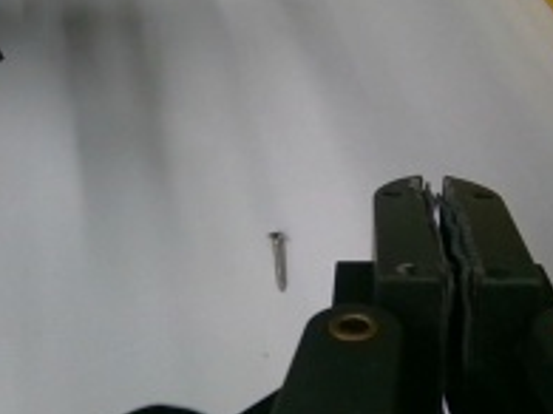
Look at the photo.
### Which is further off, the point at (443,270) or the point at (202,205)?
the point at (202,205)

### Which is further off, the point at (15,129) or the screw located at (279,259)?
the point at (15,129)

### Which is further off, the point at (353,94) or the point at (165,32)?
the point at (165,32)

